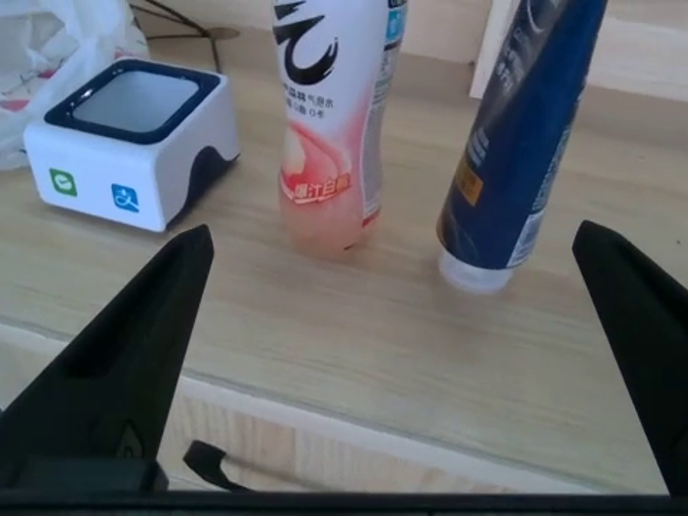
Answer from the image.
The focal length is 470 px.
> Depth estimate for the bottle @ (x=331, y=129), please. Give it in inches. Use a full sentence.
From the viewpoint of this photo, the bottle @ (x=331, y=129) is 10.1 inches away.
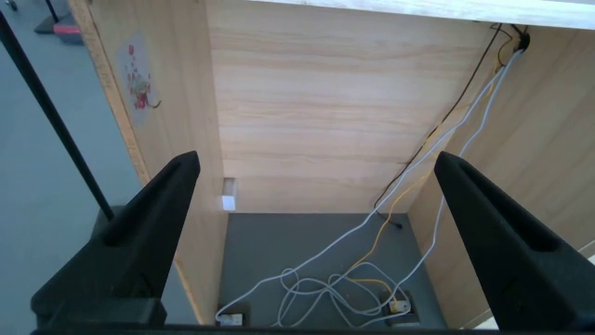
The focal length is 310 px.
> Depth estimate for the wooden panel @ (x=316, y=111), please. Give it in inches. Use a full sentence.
From the viewpoint of this photo, the wooden panel @ (x=316, y=111) is 35.9 inches away.
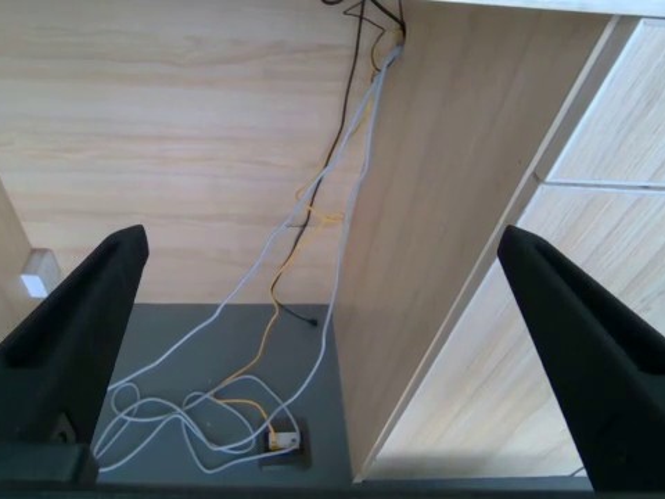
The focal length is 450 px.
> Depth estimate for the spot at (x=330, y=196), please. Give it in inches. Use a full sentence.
From the viewpoint of this photo, the spot at (x=330, y=196) is 40.2 inches away.
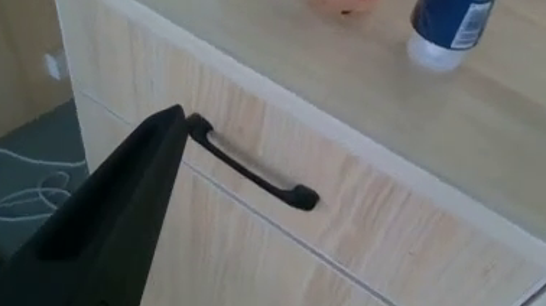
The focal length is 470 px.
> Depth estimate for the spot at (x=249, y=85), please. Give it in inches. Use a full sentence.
From the viewpoint of this photo, the spot at (x=249, y=85) is 14.2 inches away.
